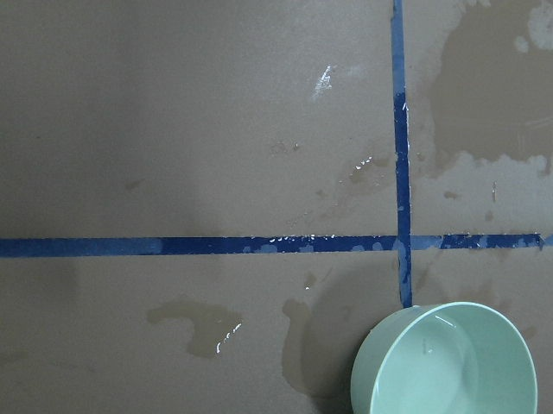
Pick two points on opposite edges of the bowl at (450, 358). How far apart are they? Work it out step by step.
Actual size ≈ 10.9 cm
Edges: (356, 357), (530, 357)
Apparent size = 530 − 356 = 174 px
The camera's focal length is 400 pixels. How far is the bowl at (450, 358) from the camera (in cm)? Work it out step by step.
Depth = focal length × actual size / apparent size = 400 × 10.9 / 174 = 25.1 cm
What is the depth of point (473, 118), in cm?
29.8
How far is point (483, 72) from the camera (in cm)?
30.3
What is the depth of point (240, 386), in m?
0.237
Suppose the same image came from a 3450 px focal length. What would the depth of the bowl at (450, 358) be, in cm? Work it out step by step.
Depth = focal length × actual size / apparent size = 3450 × 10.9 / 174 = 216.1 cm
